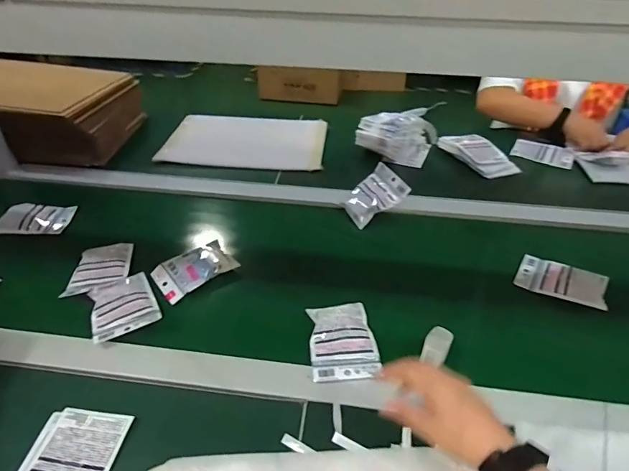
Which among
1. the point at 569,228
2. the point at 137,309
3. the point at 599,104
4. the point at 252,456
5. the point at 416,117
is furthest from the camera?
the point at 599,104

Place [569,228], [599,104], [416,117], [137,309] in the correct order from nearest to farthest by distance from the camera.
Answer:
1. [137,309]
2. [569,228]
3. [416,117]
4. [599,104]

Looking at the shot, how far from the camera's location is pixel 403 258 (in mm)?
848

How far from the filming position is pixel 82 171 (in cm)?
96.9

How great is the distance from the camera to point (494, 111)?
46.74 inches

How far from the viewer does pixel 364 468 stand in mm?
453

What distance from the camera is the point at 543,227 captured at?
887mm

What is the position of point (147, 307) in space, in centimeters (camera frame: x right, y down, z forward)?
(-26.2, 11.3, 64.2)

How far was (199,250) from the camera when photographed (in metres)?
0.744

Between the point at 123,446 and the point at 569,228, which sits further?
the point at 569,228

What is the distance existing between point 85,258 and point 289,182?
0.437 m

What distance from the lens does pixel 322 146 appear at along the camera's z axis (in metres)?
1.009

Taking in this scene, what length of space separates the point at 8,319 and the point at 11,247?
0.172 metres

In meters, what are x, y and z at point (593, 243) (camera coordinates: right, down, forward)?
(0.619, 0.017, 0.907)

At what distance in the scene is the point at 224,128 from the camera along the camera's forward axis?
3.286 ft

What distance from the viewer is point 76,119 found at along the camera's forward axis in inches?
35.21

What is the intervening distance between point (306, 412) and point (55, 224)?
2.079 ft

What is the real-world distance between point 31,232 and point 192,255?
33.5 centimetres

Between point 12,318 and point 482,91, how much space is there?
122.5 centimetres

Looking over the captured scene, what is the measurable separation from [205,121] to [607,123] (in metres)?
1.138

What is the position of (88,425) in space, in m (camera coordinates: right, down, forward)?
(-0.283, 0.238, 0.512)

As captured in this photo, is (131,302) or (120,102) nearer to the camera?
(131,302)

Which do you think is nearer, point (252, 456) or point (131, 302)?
point (252, 456)
